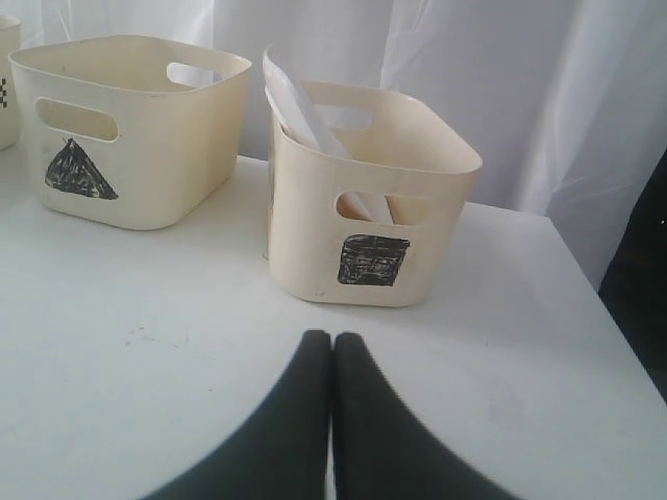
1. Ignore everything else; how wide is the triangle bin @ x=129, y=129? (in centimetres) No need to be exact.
24
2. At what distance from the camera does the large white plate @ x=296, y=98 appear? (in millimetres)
384
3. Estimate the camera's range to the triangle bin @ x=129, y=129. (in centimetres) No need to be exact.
46
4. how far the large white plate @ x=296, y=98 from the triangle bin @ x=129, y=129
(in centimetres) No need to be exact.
17
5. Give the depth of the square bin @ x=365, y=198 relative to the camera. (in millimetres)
435
